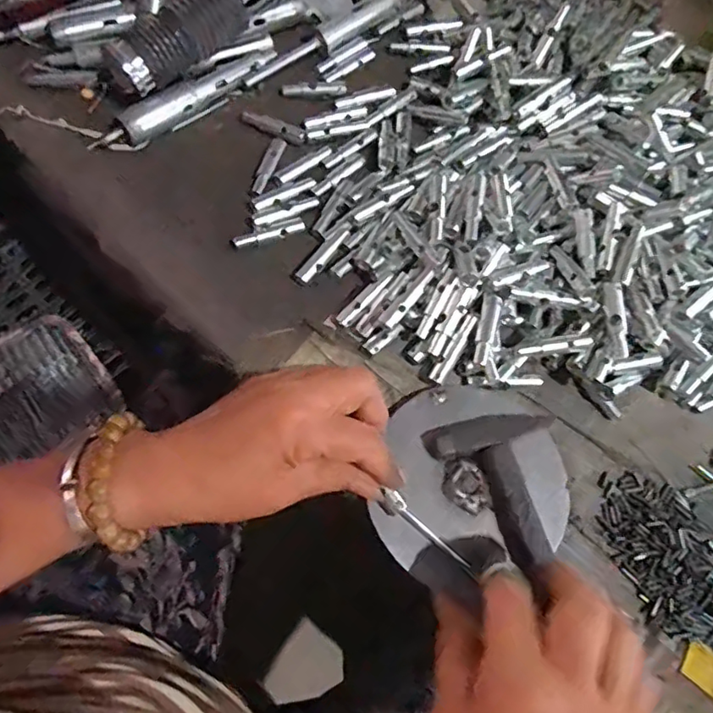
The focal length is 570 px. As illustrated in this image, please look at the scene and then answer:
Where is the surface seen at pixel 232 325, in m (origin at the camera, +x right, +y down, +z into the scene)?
(-0.085, -0.021, 0.391)

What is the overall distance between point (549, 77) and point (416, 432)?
1.011 feet

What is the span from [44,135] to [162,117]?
0.09m

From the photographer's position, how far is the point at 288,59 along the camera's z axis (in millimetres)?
468

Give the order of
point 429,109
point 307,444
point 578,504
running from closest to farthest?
point 307,444, point 578,504, point 429,109

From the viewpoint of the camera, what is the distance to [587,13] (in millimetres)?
467

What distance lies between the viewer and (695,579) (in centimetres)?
35.6

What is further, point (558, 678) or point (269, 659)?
point (269, 659)

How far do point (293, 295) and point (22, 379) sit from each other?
1.498 feet

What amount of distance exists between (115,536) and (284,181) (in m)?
0.27

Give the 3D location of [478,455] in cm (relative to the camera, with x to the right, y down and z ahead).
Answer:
(7.7, 6.3, 36.1)

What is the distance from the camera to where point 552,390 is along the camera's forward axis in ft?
1.32

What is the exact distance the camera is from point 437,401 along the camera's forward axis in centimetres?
37.7

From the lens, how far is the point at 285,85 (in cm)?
46.1

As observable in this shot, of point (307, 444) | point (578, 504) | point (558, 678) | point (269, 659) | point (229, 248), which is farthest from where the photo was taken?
point (269, 659)

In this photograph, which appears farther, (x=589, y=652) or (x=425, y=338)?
(x=425, y=338)

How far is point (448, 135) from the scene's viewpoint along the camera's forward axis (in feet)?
1.51

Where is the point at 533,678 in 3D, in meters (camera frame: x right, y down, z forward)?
(0.078, 0.142, 0.253)

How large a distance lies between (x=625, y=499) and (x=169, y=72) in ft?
1.43

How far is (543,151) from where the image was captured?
45.1 cm

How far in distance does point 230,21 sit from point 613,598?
1.574 ft

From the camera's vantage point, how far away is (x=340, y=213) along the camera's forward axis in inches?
16.63

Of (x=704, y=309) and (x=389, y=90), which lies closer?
(x=704, y=309)
